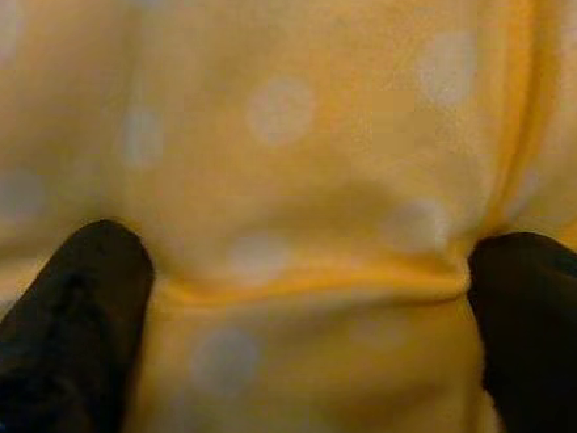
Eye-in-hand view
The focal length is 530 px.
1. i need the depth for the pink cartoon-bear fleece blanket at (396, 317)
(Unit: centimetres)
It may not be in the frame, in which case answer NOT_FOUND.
NOT_FOUND
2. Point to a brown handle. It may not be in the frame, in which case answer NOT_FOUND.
NOT_FOUND
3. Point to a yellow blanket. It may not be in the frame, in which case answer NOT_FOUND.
(281, 230)
